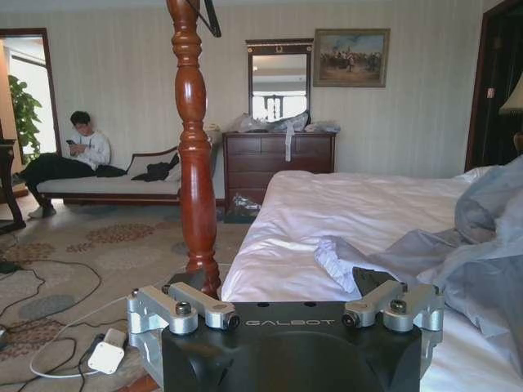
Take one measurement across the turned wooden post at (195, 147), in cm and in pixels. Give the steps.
Actual span ≈ 8.0 cm
Endpoints: (179, 149), (210, 147)
Apparent span = √((210 - 179)² + (149 - 147)²) = 31 px
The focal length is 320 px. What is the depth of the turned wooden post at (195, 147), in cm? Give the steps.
Distance from the camera = focal length · actual span / apparent span = 320 · 8.0 / 31 = 82.6 cm
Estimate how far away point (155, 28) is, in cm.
368.4
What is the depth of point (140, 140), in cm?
394.8
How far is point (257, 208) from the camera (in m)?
3.42
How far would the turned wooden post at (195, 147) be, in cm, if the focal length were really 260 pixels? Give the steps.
Distance from the camera = focal length · actual span / apparent span = 260 · 8.0 / 31 = 67.1 cm
